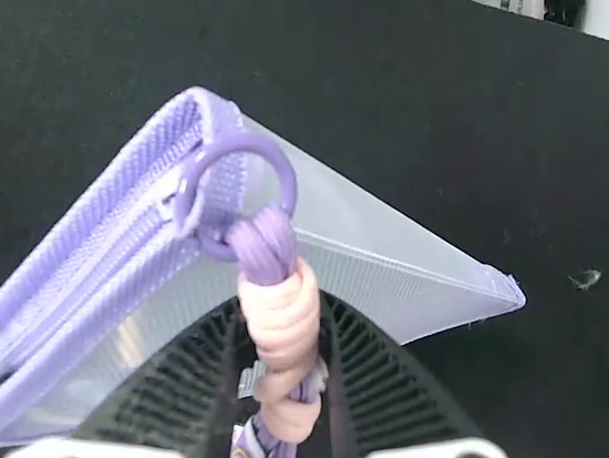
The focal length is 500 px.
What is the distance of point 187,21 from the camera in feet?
1.066

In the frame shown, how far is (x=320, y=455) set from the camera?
0.291 m

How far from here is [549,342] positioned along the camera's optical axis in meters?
0.311

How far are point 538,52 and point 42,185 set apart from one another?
1.077 ft

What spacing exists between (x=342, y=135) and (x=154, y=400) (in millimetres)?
251

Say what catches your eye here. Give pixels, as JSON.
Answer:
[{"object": "zipper ring", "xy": [238, 187]}]

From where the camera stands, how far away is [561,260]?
1.042ft

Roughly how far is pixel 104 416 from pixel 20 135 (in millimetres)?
278

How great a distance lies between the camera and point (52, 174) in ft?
1.008

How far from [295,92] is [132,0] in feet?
0.395

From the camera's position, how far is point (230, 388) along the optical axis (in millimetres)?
100

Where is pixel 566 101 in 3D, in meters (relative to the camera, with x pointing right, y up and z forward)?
(0.174, 0.085, 0.330)

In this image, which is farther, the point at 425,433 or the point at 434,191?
the point at 434,191

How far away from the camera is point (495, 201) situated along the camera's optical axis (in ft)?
1.049

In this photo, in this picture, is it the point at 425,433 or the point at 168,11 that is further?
the point at 168,11

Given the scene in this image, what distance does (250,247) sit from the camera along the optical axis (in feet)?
0.333

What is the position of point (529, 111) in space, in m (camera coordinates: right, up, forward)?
(0.149, 0.078, 0.328)
